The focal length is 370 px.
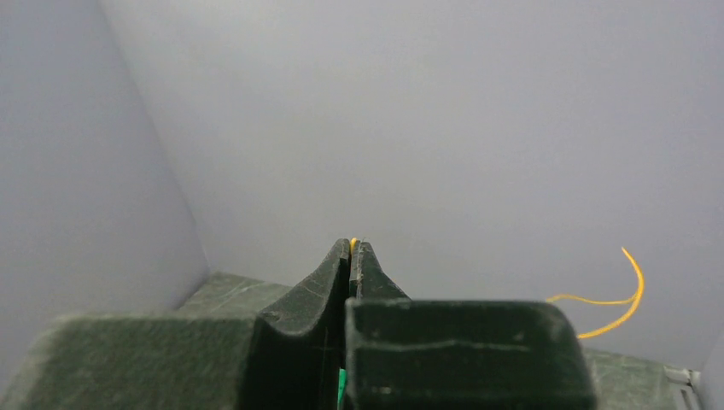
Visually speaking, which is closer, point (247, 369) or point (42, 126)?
point (247, 369)

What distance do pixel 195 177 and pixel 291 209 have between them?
0.924ft

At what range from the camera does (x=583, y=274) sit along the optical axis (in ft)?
2.241

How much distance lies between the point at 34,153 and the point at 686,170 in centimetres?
109.0

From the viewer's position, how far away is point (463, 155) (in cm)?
65.3

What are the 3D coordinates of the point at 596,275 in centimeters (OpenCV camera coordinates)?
(41.7, 13.2, 67.3)

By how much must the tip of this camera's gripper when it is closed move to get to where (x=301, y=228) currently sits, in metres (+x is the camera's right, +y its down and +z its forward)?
(-0.155, 0.042, 0.745)

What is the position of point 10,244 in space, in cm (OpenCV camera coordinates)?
(-63.7, 7.4, 65.3)

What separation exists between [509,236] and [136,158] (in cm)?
84.4

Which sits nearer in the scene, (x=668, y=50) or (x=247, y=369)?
(x=247, y=369)

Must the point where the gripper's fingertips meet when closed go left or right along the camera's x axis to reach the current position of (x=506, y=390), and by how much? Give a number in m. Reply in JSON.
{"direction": "right", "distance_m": 0.017}

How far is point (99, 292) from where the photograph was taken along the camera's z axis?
80.8 centimetres

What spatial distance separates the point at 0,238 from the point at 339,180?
1.992 ft

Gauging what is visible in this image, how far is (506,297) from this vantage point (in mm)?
773

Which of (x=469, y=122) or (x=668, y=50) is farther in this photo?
(x=469, y=122)

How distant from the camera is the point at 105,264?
814 millimetres

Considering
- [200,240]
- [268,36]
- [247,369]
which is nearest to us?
[247,369]

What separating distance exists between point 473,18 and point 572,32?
137 mm

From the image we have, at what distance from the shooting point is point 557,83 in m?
0.544

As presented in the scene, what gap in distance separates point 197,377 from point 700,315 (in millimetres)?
869

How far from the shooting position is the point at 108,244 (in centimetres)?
81.6

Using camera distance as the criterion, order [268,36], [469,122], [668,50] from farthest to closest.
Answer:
[268,36], [469,122], [668,50]

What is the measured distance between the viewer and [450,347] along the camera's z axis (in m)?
0.031

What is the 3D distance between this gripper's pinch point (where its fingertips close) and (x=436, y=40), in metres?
0.518

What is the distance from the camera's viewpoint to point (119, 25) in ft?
2.582

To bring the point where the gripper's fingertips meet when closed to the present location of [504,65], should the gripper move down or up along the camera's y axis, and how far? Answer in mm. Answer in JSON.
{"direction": "up", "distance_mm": 227}

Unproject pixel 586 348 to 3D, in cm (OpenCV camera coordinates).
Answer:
(44.9, 30.0, 75.5)
